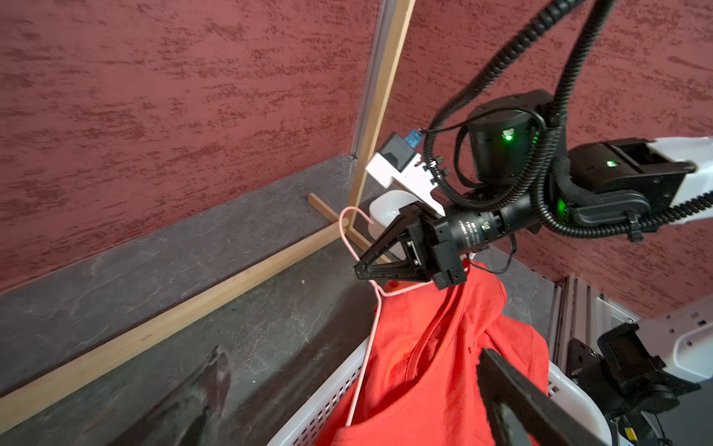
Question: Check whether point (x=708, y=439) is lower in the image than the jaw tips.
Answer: Yes.

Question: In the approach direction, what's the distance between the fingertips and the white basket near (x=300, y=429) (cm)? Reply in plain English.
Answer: Along where the gripper points, the separation between its tips and the white basket near (x=300, y=429) is 6.9 cm.

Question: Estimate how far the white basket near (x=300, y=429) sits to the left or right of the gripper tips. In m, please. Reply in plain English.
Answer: The sideways correction needed to align the end effector with the white basket near (x=300, y=429) is 0.051 m to the left.

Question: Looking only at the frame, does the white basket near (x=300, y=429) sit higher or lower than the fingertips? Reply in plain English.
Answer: The white basket near (x=300, y=429) is lower in the frame.

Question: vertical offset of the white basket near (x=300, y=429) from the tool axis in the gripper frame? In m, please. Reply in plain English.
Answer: The up/down offset of the white basket near (x=300, y=429) from the tool axis, in the gripper's own frame, is 0.191 m down.

